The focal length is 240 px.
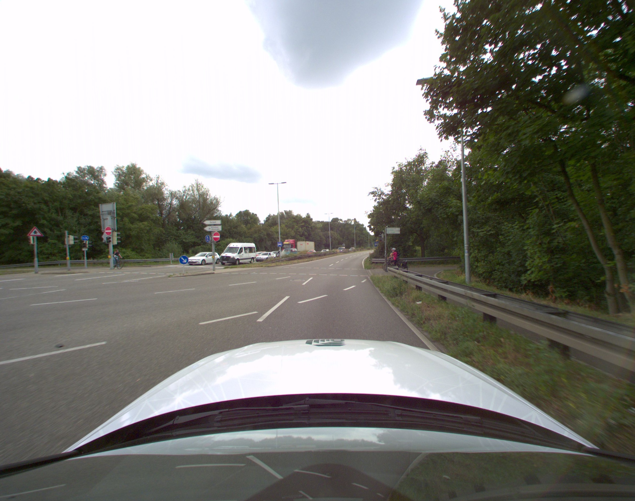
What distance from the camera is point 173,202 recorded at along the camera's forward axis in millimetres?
48263

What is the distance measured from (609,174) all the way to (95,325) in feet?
40.0

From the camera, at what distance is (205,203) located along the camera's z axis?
54.5 meters

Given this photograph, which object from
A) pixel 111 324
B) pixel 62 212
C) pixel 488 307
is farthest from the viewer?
pixel 62 212

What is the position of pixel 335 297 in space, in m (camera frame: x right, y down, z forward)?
(0.48, 1.62, 8.06)

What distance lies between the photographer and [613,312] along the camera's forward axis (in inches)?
201

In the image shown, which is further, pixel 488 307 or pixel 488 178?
pixel 488 178

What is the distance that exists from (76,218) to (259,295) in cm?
3807

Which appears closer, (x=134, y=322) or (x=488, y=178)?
(x=134, y=322)

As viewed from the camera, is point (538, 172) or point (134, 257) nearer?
point (538, 172)

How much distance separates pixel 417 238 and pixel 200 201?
46.9 meters

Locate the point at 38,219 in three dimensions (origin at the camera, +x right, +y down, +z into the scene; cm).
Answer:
(-3609, -370, 3021)

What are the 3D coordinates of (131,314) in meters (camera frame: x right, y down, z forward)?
(-4.59, 1.55, 5.72)

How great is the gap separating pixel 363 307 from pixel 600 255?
6235mm

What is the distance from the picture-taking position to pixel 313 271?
58.3ft

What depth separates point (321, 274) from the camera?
16.2 meters

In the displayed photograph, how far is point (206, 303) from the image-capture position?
6.95m

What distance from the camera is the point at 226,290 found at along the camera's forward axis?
30.8 ft

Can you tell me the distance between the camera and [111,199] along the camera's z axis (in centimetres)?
3866

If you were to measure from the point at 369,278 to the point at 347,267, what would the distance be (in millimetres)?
8489

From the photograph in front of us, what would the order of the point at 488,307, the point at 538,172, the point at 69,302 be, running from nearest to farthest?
1. the point at 488,307
2. the point at 538,172
3. the point at 69,302

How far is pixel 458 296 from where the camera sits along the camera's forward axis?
494cm

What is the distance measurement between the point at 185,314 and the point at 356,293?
559 centimetres
